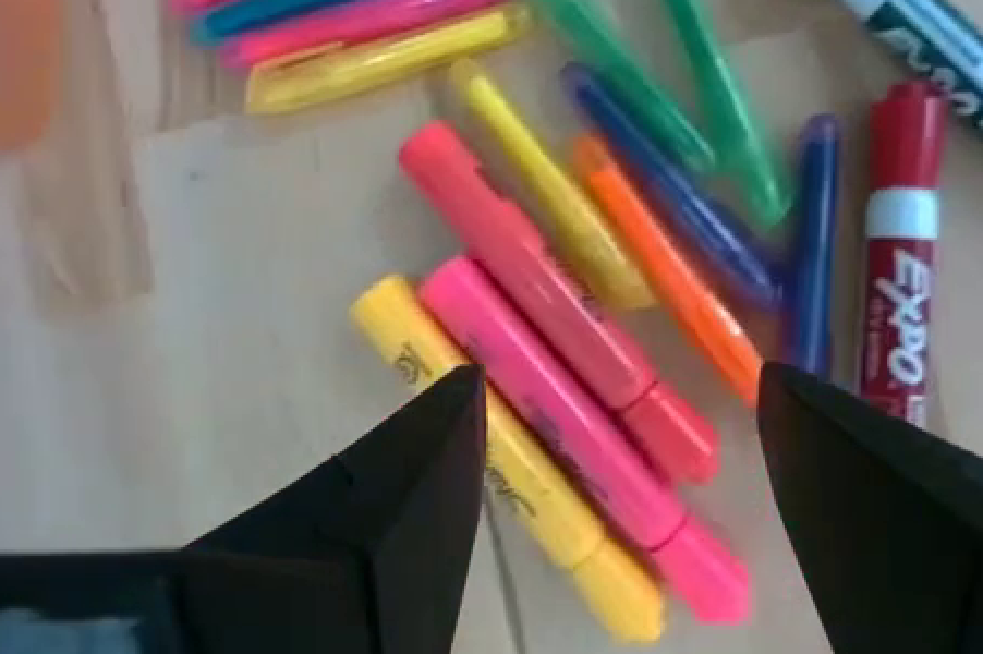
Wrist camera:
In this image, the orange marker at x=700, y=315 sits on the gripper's right.
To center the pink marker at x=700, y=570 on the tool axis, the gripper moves two centimetres to the right and eight centimetres down.
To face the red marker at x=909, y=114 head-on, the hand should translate eight centimetres to the right and three centimetres up.
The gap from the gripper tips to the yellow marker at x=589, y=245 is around nine centimetres.
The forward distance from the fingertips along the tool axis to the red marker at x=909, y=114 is nine centimetres.
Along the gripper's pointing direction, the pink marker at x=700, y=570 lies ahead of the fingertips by five centimetres.
